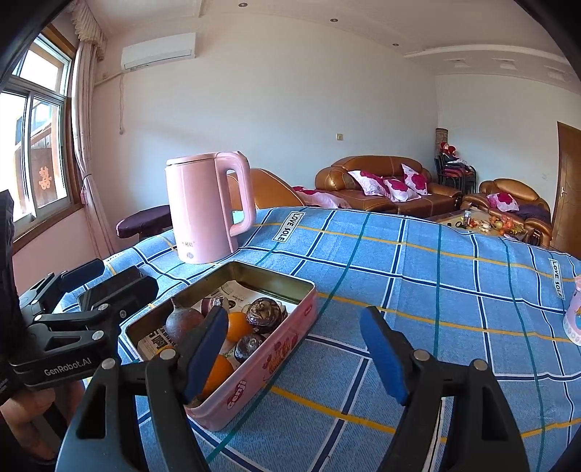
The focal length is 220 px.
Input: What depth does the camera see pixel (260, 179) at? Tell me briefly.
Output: The depth is 4.2 ft.
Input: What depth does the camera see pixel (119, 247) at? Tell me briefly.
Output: The depth is 5.5 ft.
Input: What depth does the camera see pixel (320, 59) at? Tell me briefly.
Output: The depth is 6.6 ft.
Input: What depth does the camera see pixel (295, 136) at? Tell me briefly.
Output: The depth is 7.6 ft.
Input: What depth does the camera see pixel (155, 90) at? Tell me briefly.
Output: The depth is 4.8 ft.
